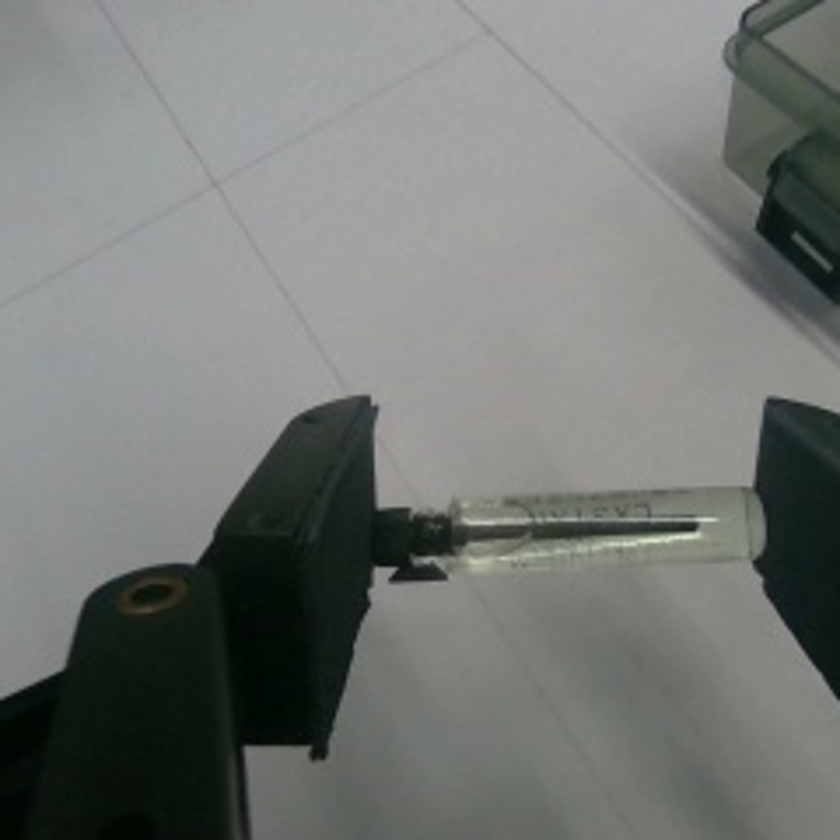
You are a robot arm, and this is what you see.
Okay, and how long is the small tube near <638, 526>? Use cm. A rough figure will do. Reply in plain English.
In the real world, the longest dimension of the small tube near <638, 526> is about 4 cm.
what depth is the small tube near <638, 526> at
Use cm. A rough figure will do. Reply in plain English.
The camera is separated from the small tube near <638, 526> by 8 cm.
